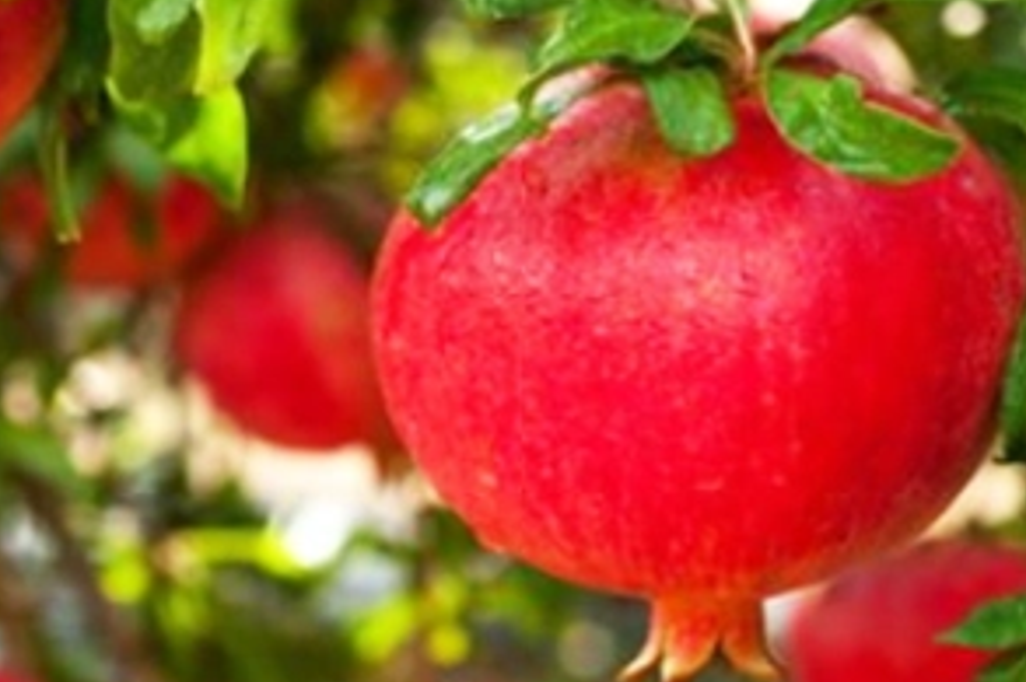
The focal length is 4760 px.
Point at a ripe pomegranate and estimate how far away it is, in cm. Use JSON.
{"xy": [702, 358], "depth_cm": 65.8}
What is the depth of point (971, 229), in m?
0.679
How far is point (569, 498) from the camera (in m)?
0.670
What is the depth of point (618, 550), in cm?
67.5
